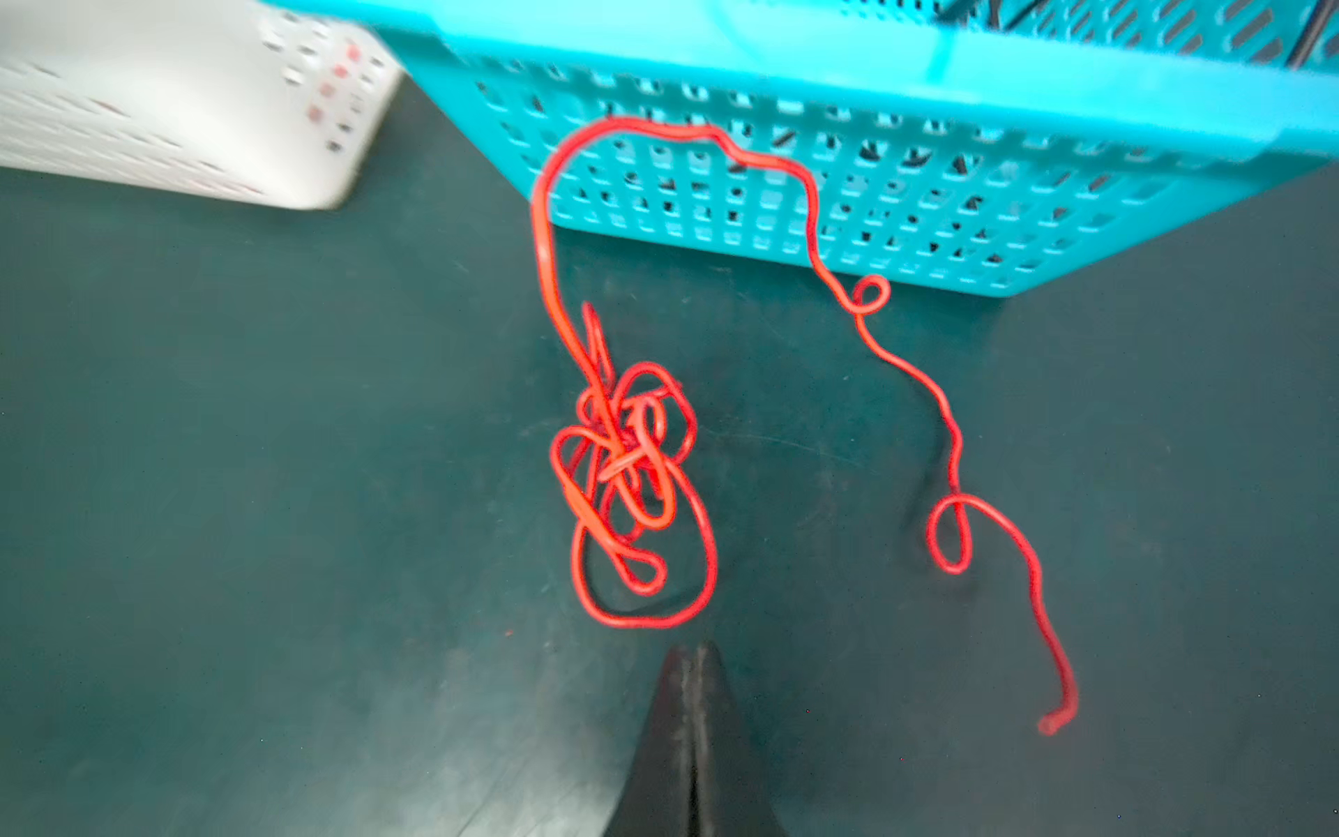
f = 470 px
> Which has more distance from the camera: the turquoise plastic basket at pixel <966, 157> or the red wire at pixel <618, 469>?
red wire
